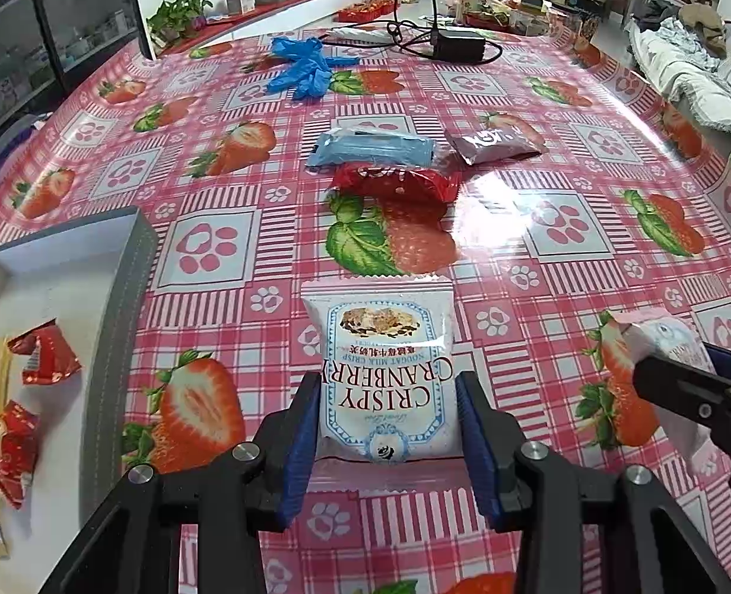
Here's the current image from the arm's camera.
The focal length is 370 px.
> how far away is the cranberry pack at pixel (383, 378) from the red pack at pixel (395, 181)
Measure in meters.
0.159 m
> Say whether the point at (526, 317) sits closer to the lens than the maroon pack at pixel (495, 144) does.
yes
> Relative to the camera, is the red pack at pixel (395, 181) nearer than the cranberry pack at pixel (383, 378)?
no
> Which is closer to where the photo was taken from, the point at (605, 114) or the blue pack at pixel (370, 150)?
the blue pack at pixel (370, 150)
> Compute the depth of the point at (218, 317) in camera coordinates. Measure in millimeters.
198 mm
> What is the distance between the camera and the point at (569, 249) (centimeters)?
21.7 cm
